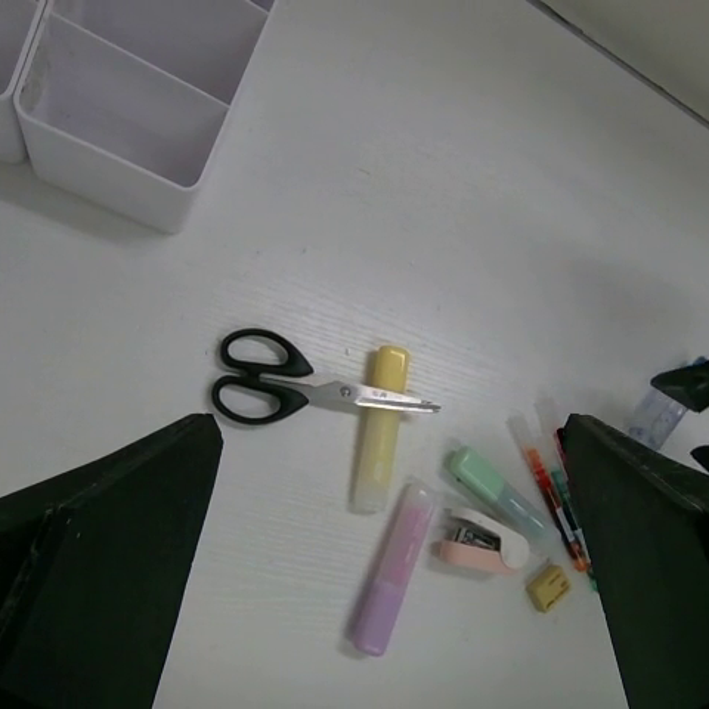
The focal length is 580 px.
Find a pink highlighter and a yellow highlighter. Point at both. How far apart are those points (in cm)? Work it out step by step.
Pink highlighter: at (384, 597), depth ≈ 38.9 cm
Yellow highlighter: at (390, 370), depth ≈ 41.8 cm
Gap in the image plane ≈ 15.3 cm
Depth gap = 41.8 − 38.9 = 2.9 cm
Straight-line distance = √(gap in the image plane² + depth gap²) = √(15.3² + 2.9²) = 15.6 cm
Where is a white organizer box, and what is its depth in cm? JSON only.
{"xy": [129, 84], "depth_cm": 31.3}
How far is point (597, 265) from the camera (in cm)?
56.3
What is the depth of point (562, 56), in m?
0.598
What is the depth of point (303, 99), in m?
0.443
